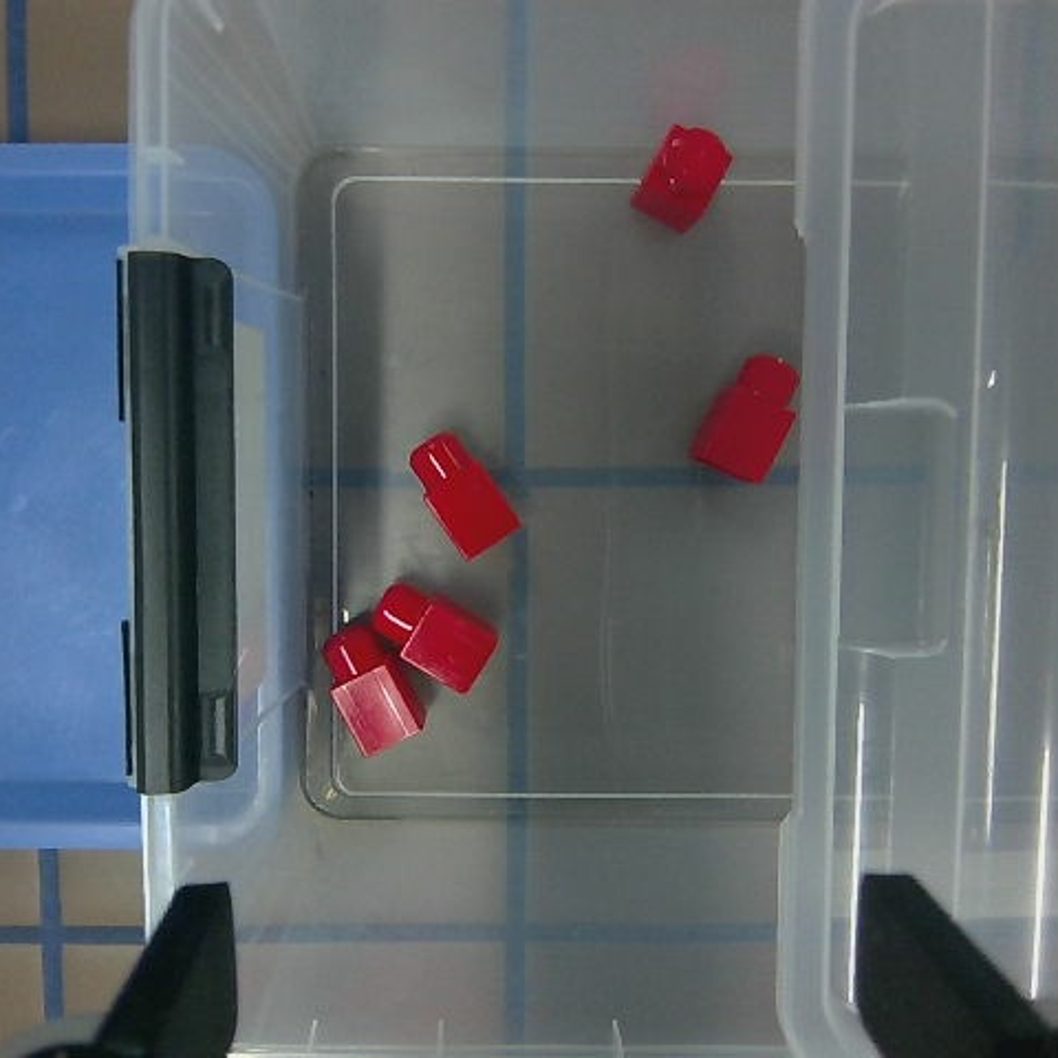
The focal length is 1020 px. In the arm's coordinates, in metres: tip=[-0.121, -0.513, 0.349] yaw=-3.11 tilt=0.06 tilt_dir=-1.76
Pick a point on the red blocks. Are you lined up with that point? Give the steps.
Red blocks: pixel (463, 492)
Spot straight below the gripper: (482, 608)
Offset right in the picture ~ -0.008 m
Offset up in the picture ~ 0.058 m
Picture right, in the arm's axes = (cos(yaw), sin(yaw)) = (cos(-3.11), sin(-3.11)) = (-1.000, -0.032)
Picture up, in the arm's axes = (-sin(yaw), cos(yaw)) = (0.032, -1.000)
Move = offset right * picture right + offset up * picture up = -0.008 * (-1.000, -0.032) + 0.058 * (0.032, -1.000) = (0.010, -0.058) m
Goal = tip + move = (-0.121, -0.513) + (0.010, -0.058) = (-0.111, -0.571) m
Length of the move = sqrt(0.010**2 + (-0.058)**2) = 0.059 m
Lined up (within 0.02 m)? 0.059 >= 0.02, so no
